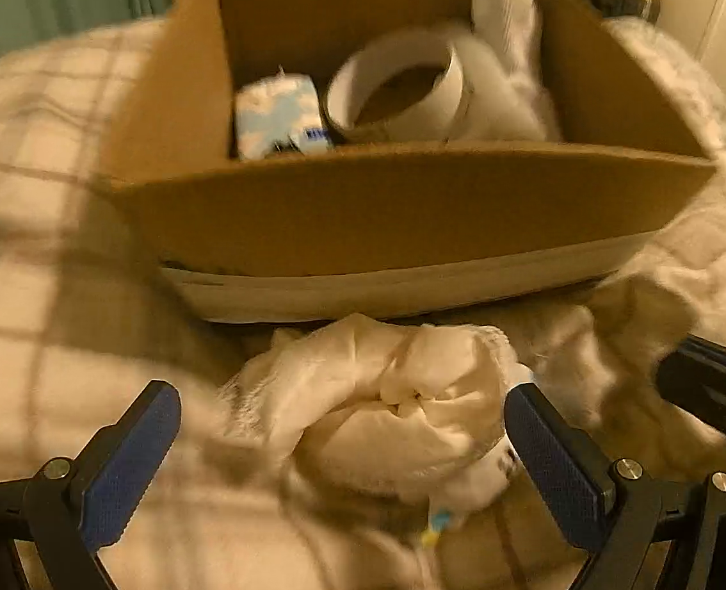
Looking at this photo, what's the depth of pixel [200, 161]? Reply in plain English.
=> In this image, the depth of pixel [200, 161] is roughly 15.2 cm.
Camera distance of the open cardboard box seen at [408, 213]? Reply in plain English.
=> The open cardboard box seen at [408, 213] lies at roughly 10.1 cm from the camera.
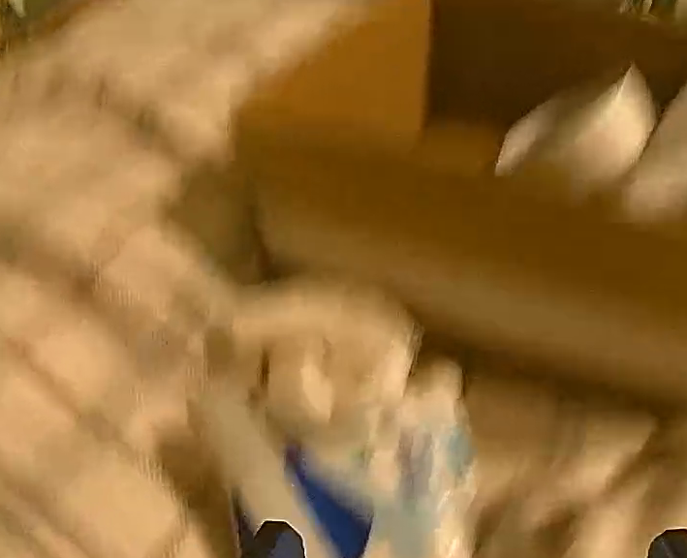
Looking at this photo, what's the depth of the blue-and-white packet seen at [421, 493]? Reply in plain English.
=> In this image, the depth of the blue-and-white packet seen at [421, 493] is roughly 17.3 cm.
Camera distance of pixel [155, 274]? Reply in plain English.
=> Pixel [155, 274] lies at roughly 25.0 cm from the camera.
